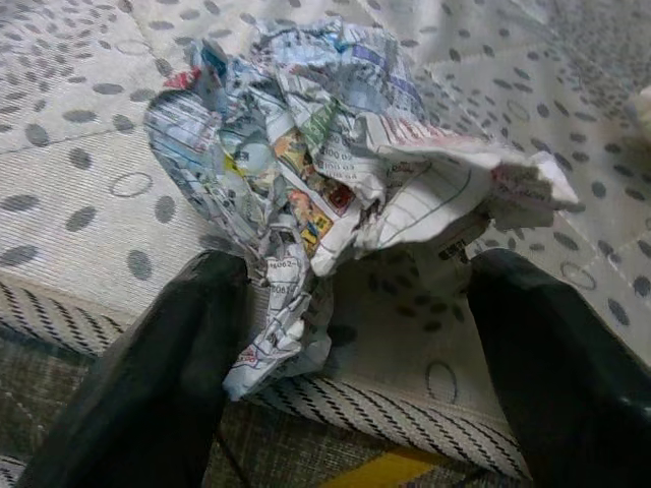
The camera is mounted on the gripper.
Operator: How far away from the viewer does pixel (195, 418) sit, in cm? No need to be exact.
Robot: About 7cm from the camera.
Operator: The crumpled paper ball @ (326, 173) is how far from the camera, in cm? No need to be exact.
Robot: Somewhere near 8cm.
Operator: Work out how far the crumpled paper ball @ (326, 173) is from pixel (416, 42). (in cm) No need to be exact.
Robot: I get 13cm.
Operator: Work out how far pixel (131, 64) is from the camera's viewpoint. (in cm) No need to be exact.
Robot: About 14cm.
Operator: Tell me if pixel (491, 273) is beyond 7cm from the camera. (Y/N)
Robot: Y.
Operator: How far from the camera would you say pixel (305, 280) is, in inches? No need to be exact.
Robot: About 3in.
